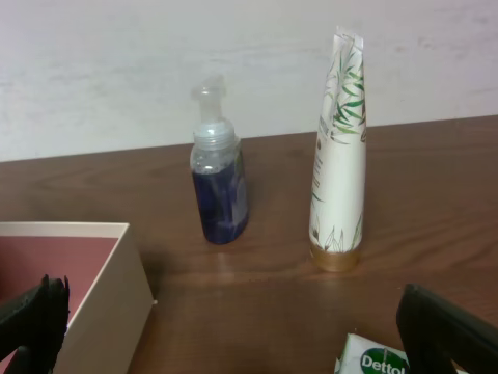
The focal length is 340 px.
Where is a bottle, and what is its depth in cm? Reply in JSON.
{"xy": [217, 160], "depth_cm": 32.6}
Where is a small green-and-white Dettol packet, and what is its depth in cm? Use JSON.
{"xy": [369, 357], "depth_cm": 21.6}
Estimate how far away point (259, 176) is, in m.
0.490
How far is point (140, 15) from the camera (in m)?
0.492
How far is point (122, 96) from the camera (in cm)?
55.6
